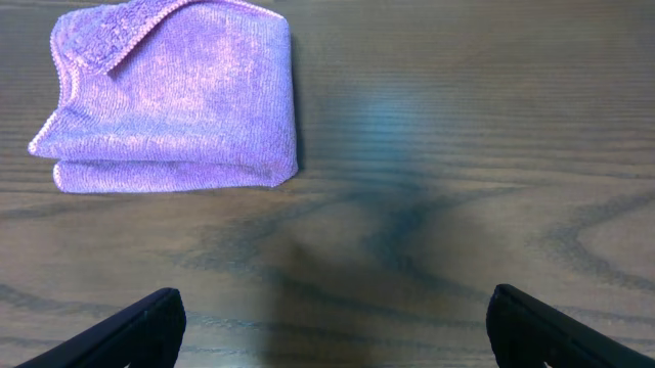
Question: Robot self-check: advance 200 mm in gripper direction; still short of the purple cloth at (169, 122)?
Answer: No

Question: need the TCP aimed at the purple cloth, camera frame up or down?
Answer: Up

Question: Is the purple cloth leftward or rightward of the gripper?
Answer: Left

